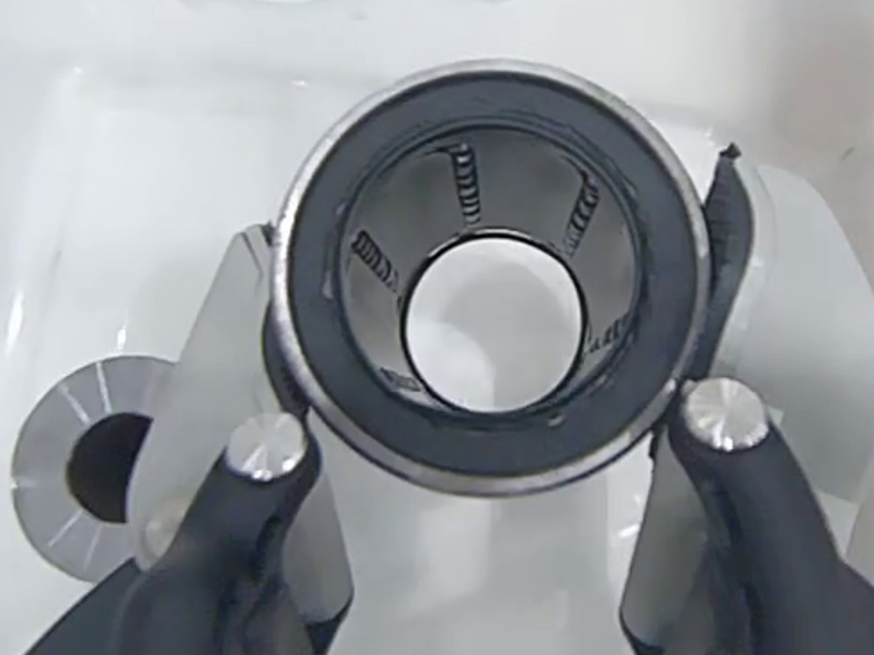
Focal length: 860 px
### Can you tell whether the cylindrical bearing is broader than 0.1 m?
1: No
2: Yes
1

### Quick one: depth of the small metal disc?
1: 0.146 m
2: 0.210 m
1

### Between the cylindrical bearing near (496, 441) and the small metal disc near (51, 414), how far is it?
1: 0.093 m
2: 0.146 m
1

